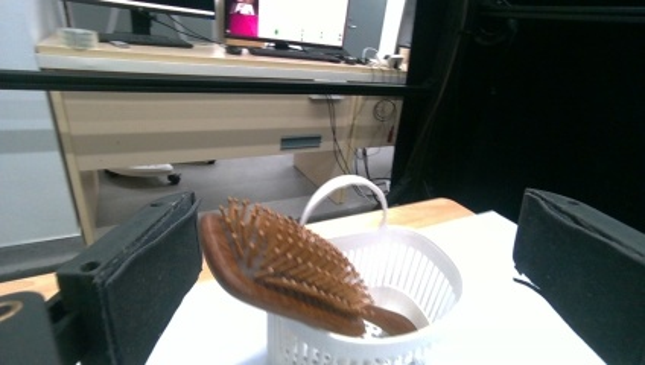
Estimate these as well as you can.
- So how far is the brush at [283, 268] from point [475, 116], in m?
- 1.46 m.
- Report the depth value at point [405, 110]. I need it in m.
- 1.42 m.
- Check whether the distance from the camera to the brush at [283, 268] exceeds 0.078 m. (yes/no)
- Yes.
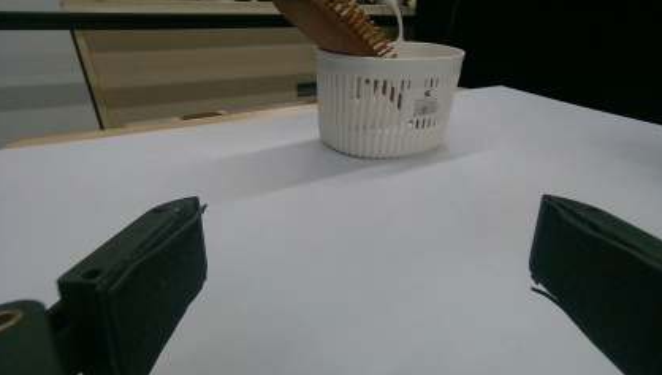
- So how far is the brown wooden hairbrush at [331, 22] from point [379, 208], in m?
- 0.16 m.
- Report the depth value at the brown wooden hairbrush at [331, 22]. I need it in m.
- 0.28 m.
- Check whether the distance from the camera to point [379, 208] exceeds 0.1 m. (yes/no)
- Yes.
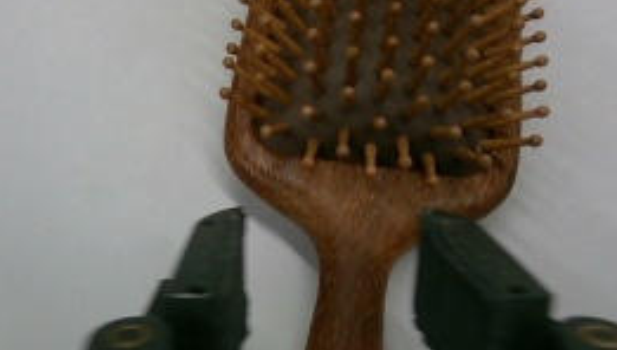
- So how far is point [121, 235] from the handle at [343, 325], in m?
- 0.07 m.
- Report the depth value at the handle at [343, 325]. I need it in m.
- 0.12 m.
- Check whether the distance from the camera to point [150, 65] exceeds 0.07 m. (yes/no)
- Yes.
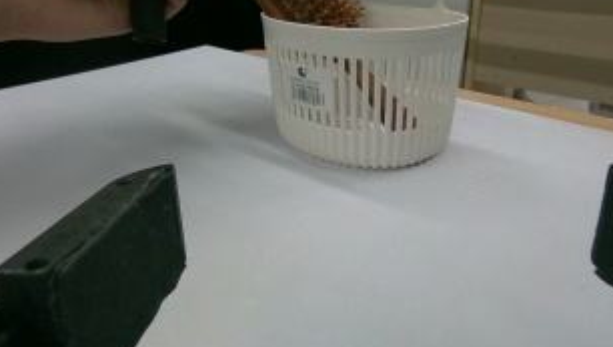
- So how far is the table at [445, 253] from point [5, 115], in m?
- 0.44 m.
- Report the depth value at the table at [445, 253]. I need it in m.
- 0.23 m.
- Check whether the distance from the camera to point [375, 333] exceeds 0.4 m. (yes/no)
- No.
